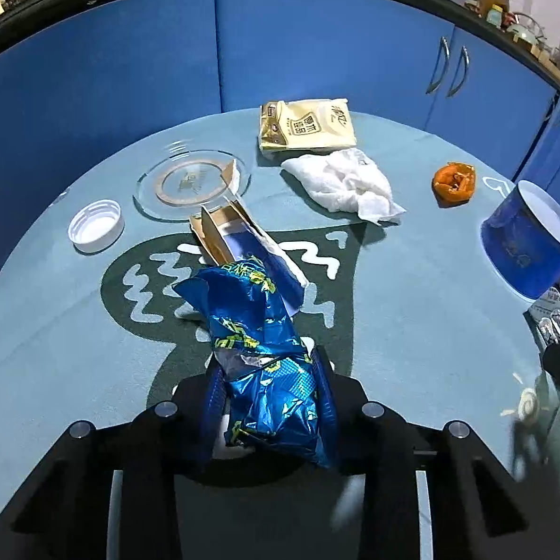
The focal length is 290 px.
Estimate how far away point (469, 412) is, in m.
0.113
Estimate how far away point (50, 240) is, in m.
0.170
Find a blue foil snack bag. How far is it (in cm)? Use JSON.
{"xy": [266, 363], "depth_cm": 10.0}
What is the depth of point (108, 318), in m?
0.138
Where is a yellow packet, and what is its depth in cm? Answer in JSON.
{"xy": [313, 123], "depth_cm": 19.9}
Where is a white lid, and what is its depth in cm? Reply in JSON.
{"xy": [96, 227], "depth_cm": 16.7}
